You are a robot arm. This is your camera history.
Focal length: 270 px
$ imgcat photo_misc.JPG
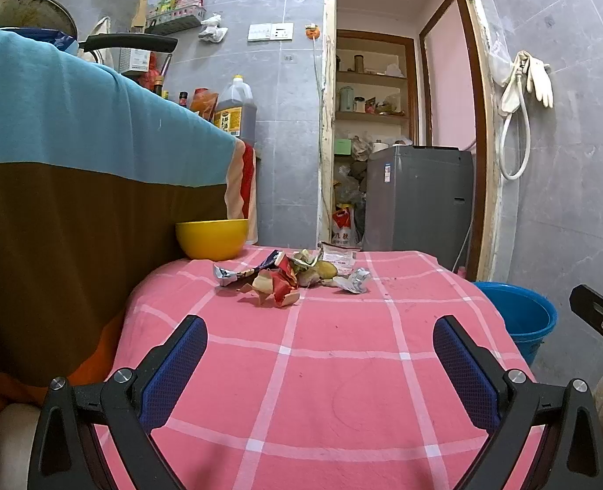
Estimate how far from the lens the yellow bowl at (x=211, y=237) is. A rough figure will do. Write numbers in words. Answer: Four hundred twenty millimetres.
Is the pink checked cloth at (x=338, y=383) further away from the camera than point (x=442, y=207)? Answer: No.
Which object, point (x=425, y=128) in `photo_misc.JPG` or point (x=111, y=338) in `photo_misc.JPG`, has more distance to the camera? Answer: Point (x=425, y=128) in `photo_misc.JPG`.
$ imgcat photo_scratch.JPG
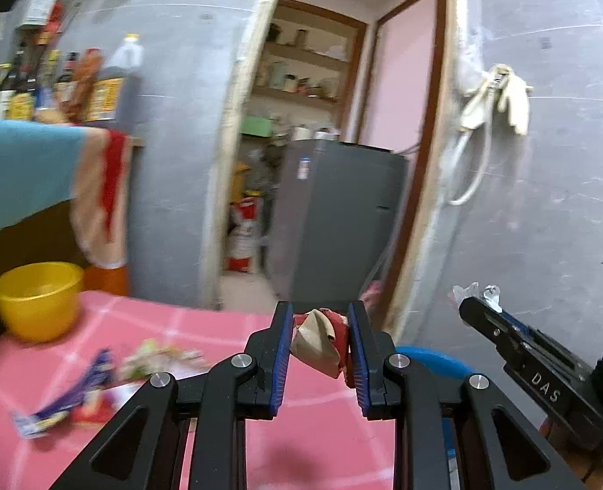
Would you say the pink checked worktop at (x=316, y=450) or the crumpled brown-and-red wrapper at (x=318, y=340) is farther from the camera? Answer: The pink checked worktop.
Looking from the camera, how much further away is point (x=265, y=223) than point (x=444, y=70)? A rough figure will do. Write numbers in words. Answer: Nine hundred seventy-six millimetres.
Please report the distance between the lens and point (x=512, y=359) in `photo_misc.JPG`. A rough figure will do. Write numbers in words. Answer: One hundred ninety-two millimetres.
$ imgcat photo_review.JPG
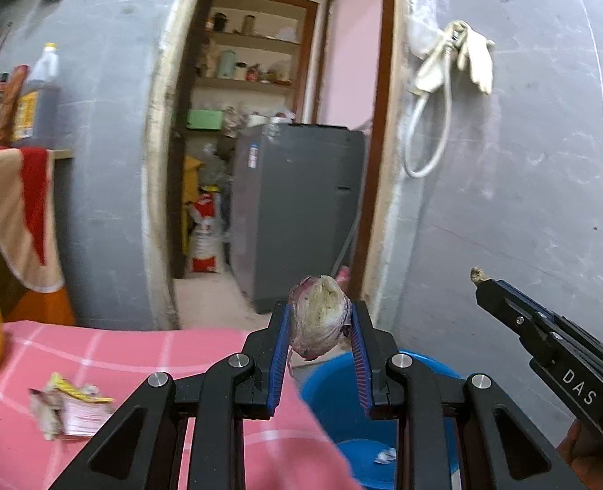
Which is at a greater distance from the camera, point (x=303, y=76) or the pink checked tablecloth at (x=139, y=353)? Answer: Point (x=303, y=76).
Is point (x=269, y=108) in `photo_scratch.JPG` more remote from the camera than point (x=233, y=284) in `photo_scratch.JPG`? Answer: Yes.
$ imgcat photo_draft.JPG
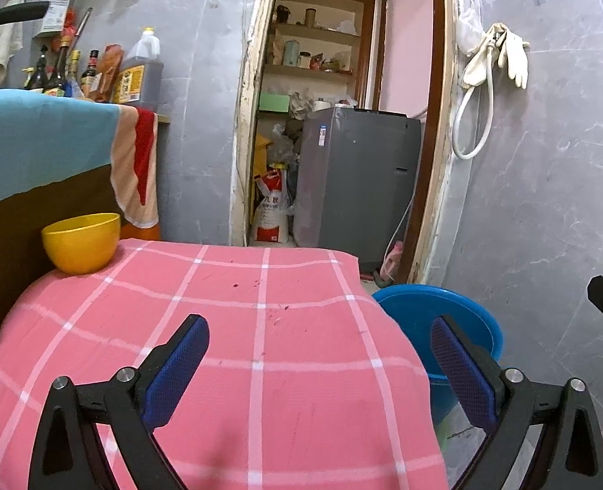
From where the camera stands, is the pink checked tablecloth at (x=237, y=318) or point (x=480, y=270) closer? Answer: The pink checked tablecloth at (x=237, y=318).
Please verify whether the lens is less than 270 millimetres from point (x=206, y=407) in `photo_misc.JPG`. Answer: Yes.
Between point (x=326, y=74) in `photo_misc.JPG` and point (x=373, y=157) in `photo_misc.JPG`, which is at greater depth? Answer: Point (x=373, y=157) in `photo_misc.JPG`.
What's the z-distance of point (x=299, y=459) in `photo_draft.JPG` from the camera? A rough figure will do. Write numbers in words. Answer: One hundred forty-one millimetres.
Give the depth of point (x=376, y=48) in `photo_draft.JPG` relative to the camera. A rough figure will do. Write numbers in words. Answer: One thousand six hundred twenty-nine millimetres.
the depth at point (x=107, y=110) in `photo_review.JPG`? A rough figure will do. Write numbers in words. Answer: Four hundred sixty-seven millimetres.
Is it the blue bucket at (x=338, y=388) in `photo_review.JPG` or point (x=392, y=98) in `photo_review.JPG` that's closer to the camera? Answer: The blue bucket at (x=338, y=388) in `photo_review.JPG`.
